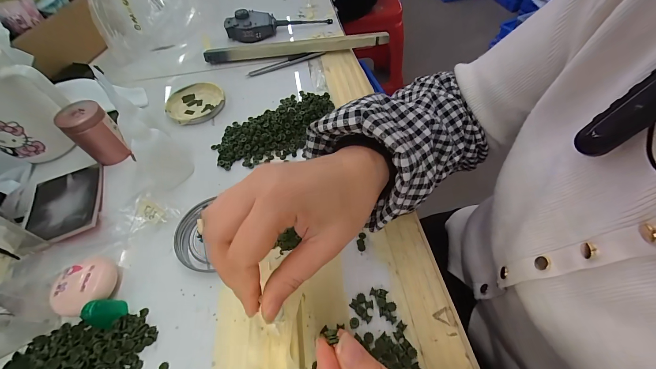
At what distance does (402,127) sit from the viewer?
0.753ft

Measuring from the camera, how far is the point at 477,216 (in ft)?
1.22

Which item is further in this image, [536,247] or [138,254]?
[138,254]

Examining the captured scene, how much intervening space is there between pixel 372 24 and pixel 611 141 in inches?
48.75

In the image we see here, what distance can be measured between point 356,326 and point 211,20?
60.2cm

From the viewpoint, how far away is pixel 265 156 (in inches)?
13.21

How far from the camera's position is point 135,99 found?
40.2 centimetres

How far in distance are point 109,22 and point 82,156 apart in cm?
27.0

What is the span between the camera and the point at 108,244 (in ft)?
0.91

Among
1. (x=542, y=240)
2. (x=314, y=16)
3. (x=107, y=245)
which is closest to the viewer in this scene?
(x=542, y=240)

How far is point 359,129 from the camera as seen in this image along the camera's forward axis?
0.659 feet

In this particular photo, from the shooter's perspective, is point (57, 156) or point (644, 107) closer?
point (644, 107)

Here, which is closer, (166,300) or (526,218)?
(526,218)

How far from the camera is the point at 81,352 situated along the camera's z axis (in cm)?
21.7

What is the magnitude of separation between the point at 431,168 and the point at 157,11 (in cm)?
57.4

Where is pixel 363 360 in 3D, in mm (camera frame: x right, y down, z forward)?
(19, 92, 146)

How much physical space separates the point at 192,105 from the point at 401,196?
34.4 cm

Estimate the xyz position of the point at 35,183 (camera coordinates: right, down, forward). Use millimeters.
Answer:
(-344, -1, 328)

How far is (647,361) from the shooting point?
151 millimetres

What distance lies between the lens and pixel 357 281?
9.69 inches

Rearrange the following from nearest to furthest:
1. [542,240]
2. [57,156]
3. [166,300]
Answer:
[542,240]
[166,300]
[57,156]

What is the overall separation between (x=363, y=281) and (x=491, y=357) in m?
0.20

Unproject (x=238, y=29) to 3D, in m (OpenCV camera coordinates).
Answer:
(-0.152, -0.265, 0.476)
